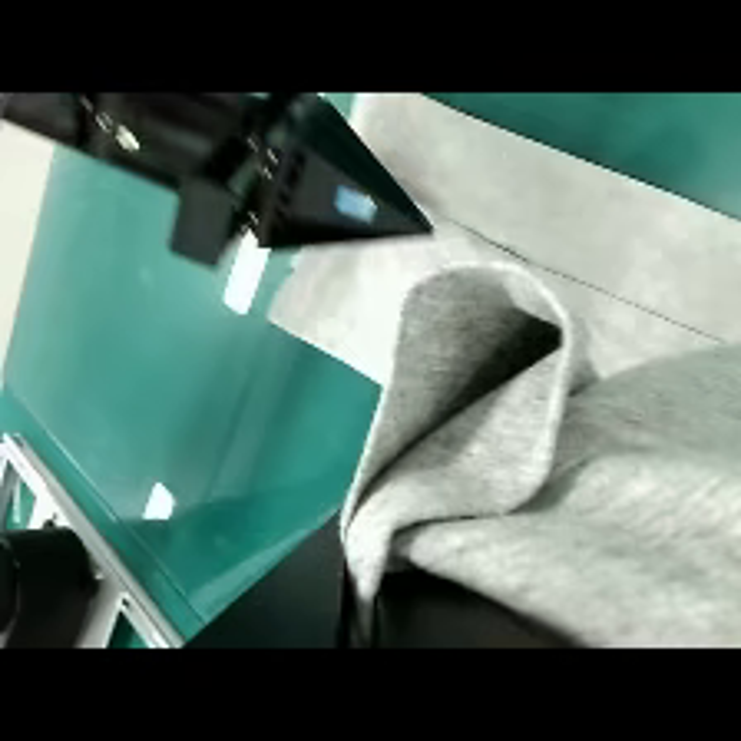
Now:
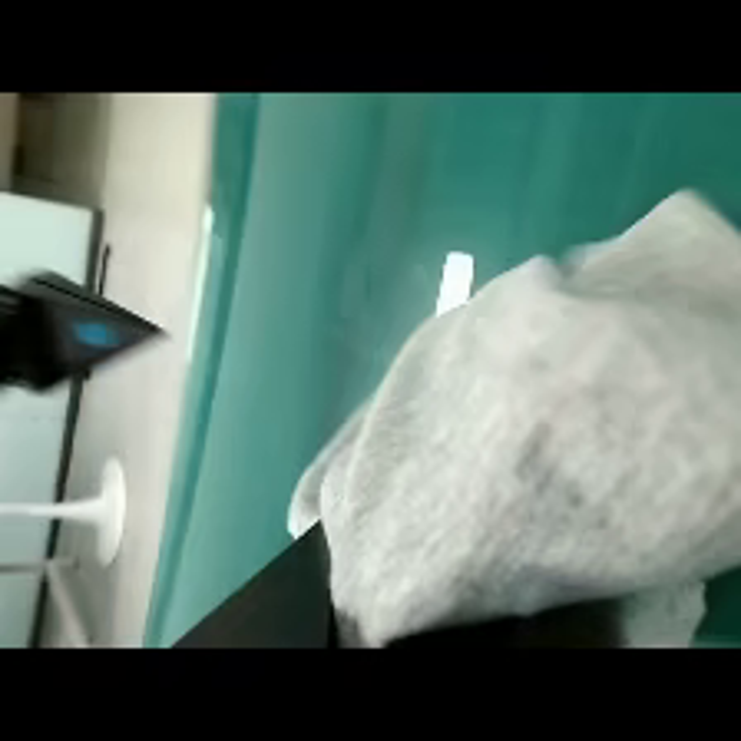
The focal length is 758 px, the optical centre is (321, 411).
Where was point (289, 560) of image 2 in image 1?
on the gripper
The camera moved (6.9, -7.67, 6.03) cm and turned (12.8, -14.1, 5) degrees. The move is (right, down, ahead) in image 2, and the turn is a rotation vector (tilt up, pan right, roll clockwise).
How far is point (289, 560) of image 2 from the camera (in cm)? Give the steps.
Match in image 1: it moves with the camera, so can't triangulate
Estimated depth ≈ 13.8 cm
